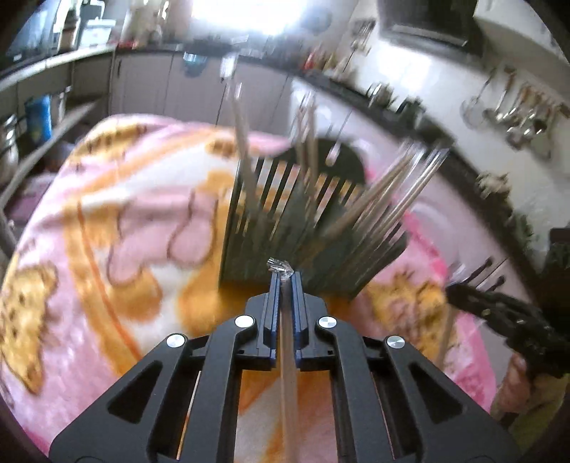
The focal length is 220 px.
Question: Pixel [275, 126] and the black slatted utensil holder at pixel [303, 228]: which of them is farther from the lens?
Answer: Pixel [275, 126]

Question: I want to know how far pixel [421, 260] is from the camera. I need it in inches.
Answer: 15.3 inches

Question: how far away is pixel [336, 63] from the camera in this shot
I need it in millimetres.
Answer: 1462 millimetres

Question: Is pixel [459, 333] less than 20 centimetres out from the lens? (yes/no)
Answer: No

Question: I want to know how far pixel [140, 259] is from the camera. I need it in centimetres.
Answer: 20.6 centimetres

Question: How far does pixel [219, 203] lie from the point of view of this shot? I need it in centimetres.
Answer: 31.2 centimetres

